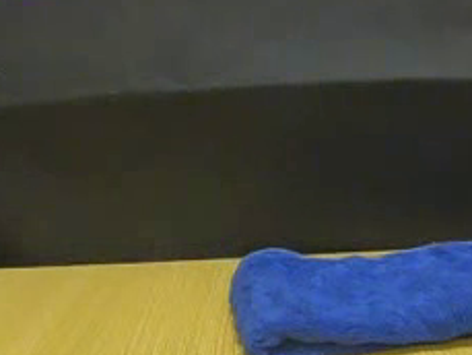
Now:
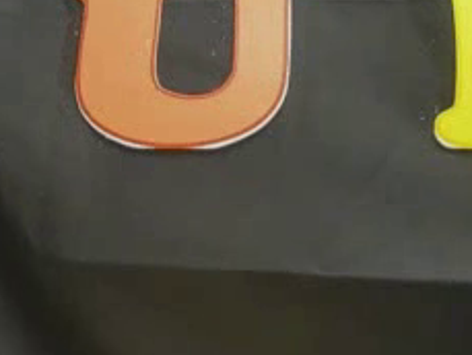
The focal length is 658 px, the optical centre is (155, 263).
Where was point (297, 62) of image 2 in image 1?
out of view
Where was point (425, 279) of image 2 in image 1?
[304, 88]
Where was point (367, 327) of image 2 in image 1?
[244, 151]
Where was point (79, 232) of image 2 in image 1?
out of view
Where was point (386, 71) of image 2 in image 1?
out of view
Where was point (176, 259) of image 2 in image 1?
[20, 102]
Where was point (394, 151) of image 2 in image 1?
out of view
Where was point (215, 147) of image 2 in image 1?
out of view
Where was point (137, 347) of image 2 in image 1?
out of view
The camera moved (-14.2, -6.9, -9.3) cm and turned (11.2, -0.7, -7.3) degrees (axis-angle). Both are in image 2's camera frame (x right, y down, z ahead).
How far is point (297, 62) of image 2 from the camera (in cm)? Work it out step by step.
In image 1: out of view, so can't triangulate
Depth by eye ≈ 75.5 cm
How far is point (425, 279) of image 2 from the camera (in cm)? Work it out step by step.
In image 1: (304, 88)
Lens distortion: too large to triangulate
Depth by eye ≈ 69.2 cm
